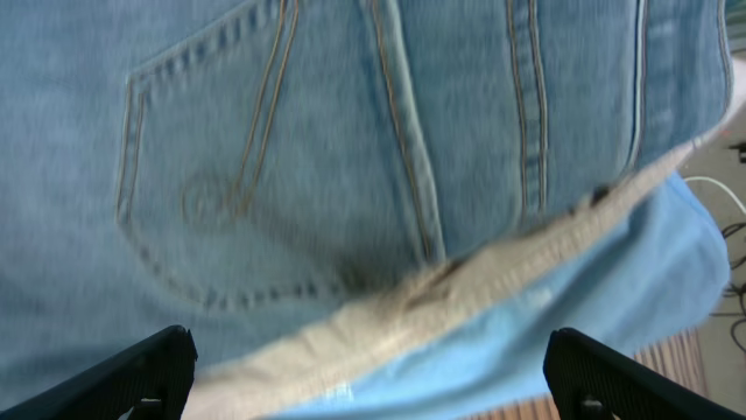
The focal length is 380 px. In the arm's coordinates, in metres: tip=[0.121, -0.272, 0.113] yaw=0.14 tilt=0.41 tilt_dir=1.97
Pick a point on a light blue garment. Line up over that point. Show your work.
Light blue garment: at (635, 291)
Going straight down, the gripper lands at: (388, 283)
Offset right in the image: about 0.124 m
Offset up in the image: about -0.009 m
Image right, in the arm's axes = (cos(yaw), sin(yaw)) = (cos(0.14), sin(0.14)) = (0.990, 0.140)
Image up, in the arm's axes = (-sin(yaw), cos(yaw)) = (-0.140, 0.990)
Move = offset right * image right + offset up * image up = 0.124 * (0.990, 0.140) + (-0.009) * (-0.140, 0.990) = (0.124, 0.008) m
New position = tip + move = (0.121, -0.272) + (0.124, 0.008) = (0.245, -0.264) m
Distance to move = sqrt(0.124^2 + 0.008^2) = 0.124 m
Lined up to begin with (within 0.02 m)? 0.124 >= 0.02, so no
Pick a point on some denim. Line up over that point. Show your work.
Denim: at (438, 117)
Going straight down, the gripper lands at: (388, 283)
Offset right in the image: about 0.019 m
Offset up in the image: about 0.064 m
Image right, in the arm's axes = (cos(yaw), sin(yaw)) = (cos(0.14), sin(0.14)) = (0.990, 0.140)
Image up, in the arm's axes = (-sin(yaw), cos(yaw)) = (-0.140, 0.990)
Move = offset right * image right + offset up * image up = 0.019 * (0.990, 0.140) + 0.064 * (-0.140, 0.990) = (0.010, 0.066) m
New position = tip + move = (0.121, -0.272) + (0.010, 0.066) = (0.131, -0.206) m
Distance to move = sqrt(0.010^2 + 0.066^2) = 0.067 m
Lined up to begin with (within 0.02 m)? 0.067 >= 0.02, so no
